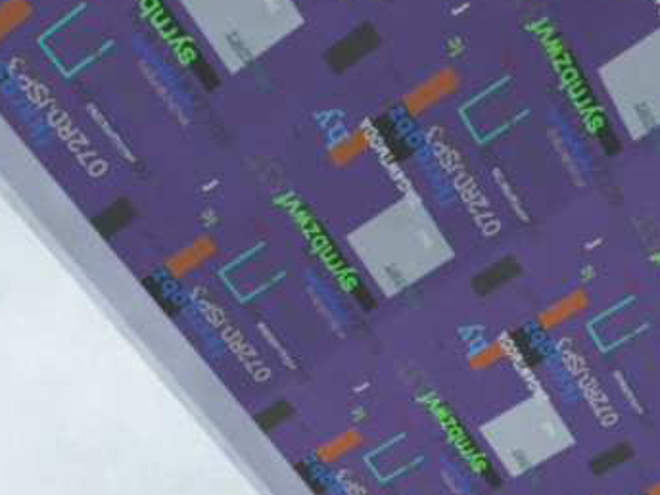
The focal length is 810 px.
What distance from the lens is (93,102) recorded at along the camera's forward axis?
2.787ft

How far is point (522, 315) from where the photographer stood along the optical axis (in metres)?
1.022

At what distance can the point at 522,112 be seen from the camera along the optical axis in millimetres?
932

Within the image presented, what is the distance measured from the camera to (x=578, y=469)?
1.116m

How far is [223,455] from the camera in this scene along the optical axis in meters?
0.182

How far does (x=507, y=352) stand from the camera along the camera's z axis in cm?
103.6

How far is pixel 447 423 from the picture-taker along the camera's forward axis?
106.0 cm

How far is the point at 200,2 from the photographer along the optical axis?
83.4 cm

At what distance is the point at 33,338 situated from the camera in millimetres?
165
